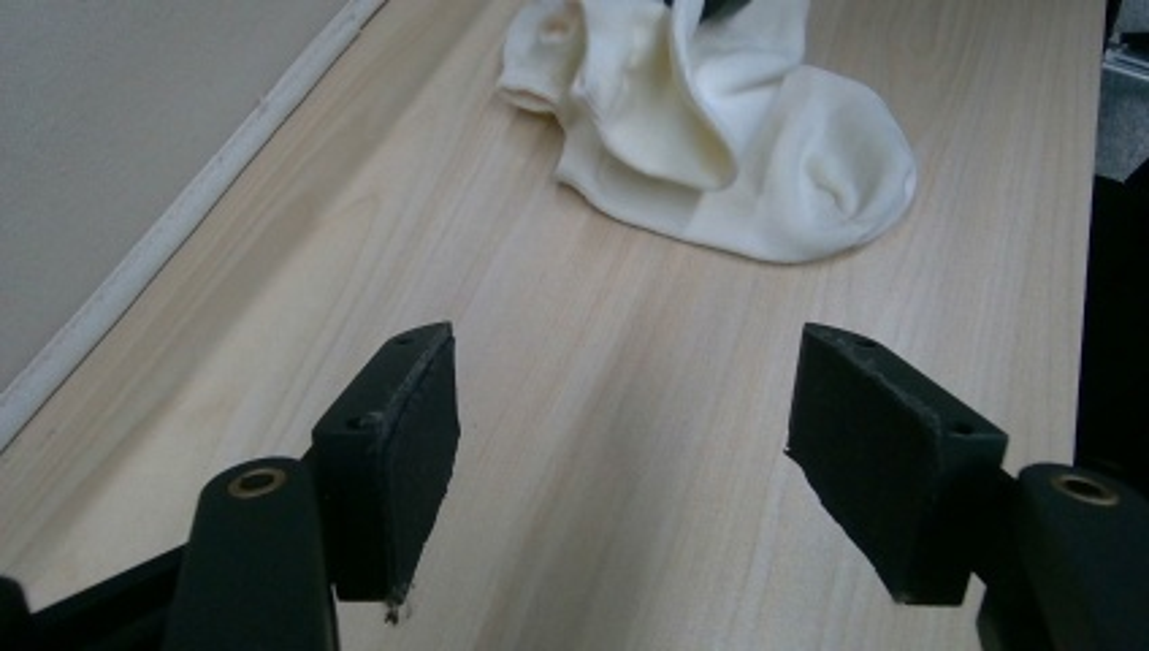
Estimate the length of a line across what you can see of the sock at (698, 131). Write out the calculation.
True size ≈ 11.9 cm
Opposite edges: (565, 131), (901, 131)
Apparent size = 901 - 565 = 336 px
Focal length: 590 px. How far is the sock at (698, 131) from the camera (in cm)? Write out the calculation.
Distance from the camera = focal length * true size / apparent size = 590 * 11.9 / 336 = 20.9 cm
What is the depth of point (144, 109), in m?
0.17
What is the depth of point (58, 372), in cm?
17.2
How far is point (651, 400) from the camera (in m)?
0.18
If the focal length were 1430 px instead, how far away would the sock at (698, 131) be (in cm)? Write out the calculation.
Distance from the camera = focal length * true size / apparent size = 1430 * 11.9 / 336 = 50.6 cm
